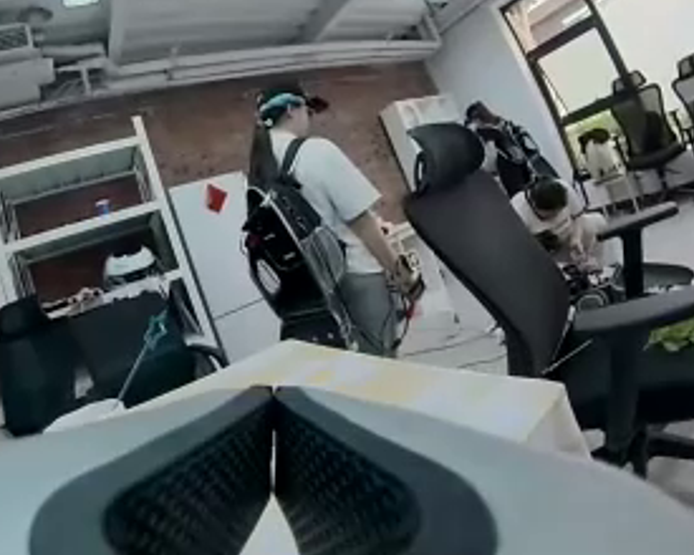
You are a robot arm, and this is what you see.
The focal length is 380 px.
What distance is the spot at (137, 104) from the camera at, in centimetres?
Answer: 244.1cm
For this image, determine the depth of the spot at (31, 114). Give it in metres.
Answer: 1.979m
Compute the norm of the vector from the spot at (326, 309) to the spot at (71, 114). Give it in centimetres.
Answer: 249.8cm
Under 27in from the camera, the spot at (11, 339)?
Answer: no
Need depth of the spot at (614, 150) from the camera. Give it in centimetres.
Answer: 325.7cm
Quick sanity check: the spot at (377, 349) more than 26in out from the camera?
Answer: yes
